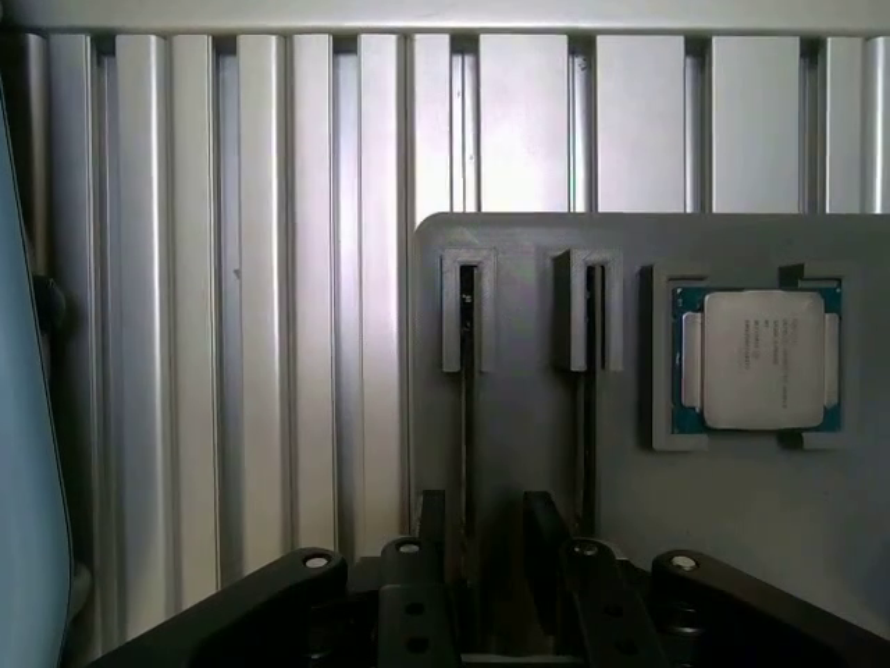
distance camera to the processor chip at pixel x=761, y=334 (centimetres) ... 16.5
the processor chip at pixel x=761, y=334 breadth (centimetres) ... 3.9
